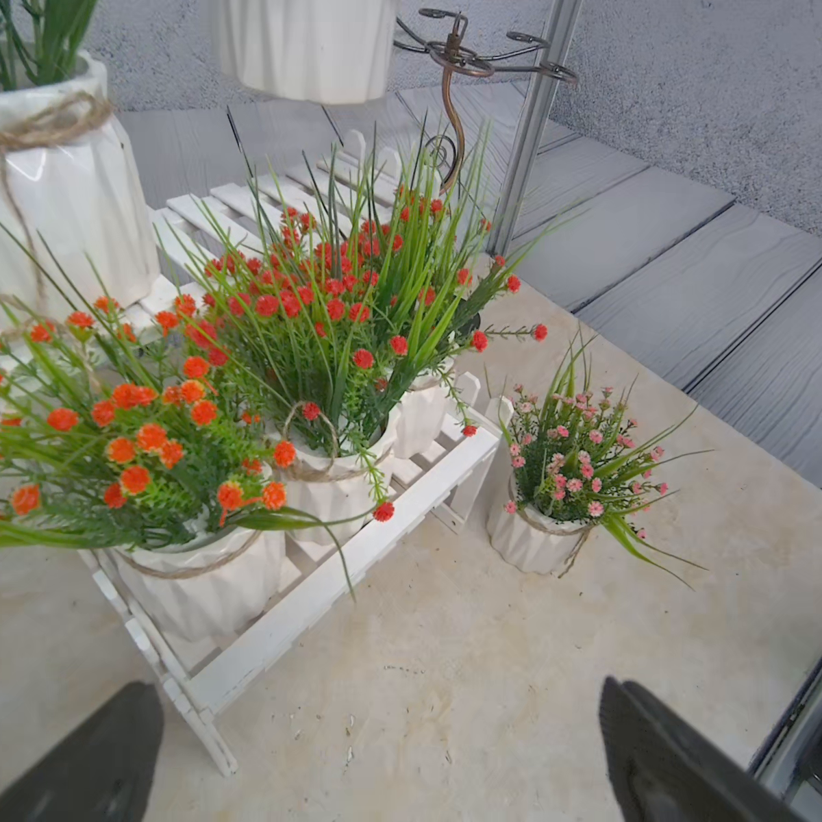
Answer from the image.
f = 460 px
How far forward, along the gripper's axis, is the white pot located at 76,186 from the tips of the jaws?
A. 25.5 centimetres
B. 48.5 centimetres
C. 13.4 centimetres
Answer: C. 13.4 centimetres
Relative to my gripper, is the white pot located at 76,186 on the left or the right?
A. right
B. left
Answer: B. left
